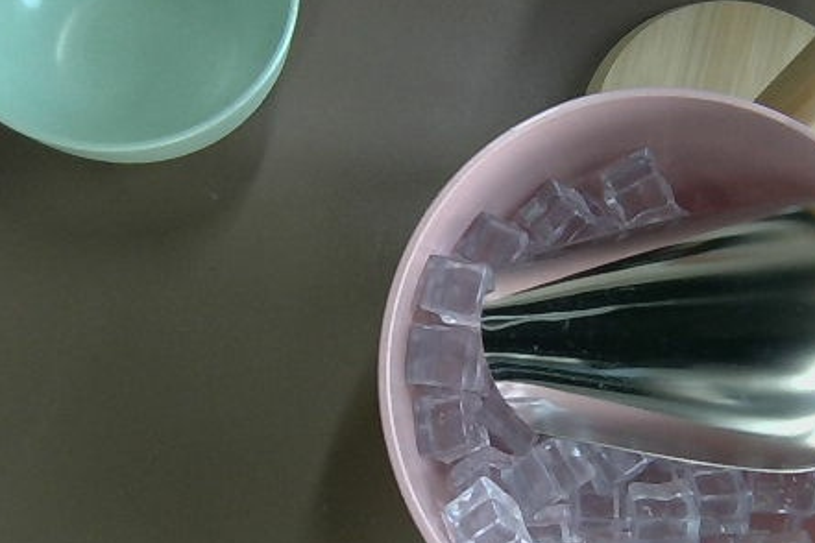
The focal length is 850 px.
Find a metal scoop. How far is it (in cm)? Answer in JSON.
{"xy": [771, 342], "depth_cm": 26.6}
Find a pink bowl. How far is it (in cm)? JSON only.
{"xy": [730, 154], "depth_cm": 31.8}
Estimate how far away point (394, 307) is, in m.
0.268
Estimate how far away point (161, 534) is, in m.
0.341
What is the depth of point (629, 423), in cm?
28.5
